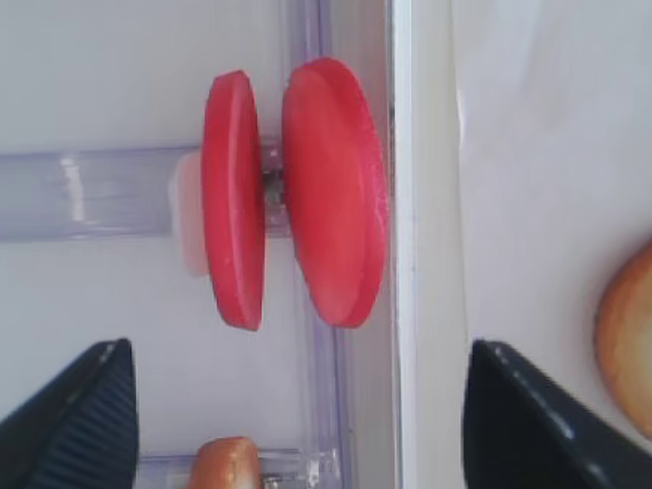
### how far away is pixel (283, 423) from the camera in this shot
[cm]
29.9

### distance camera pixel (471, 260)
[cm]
28.0

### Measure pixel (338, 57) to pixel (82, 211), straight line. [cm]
11.2

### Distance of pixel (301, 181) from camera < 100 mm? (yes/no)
No

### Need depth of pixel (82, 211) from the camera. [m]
0.275

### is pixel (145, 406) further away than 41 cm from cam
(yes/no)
No

